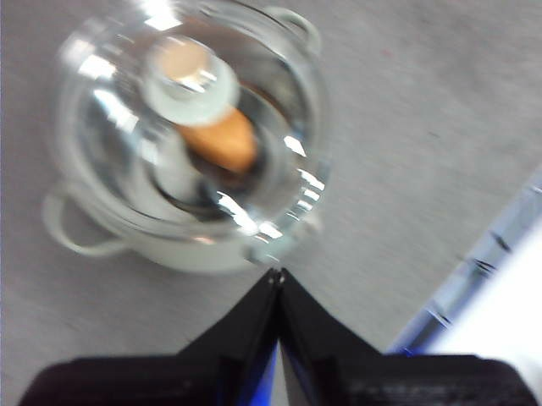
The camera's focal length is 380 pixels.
direct distance the orange-brown potato at pixel 223,140–the pot at pixel 182,246: 10.8cm.
distance from camera to the orange-brown potato at pixel 223,140: 35.7cm.
camera depth of the spot at pixel 259,373: 9.1cm.
the spot at pixel 403,48 vs the pot at pixel 182,246 nearer camera: The pot at pixel 182,246.
depth reading for the spot at pixel 326,329: 8.8cm.
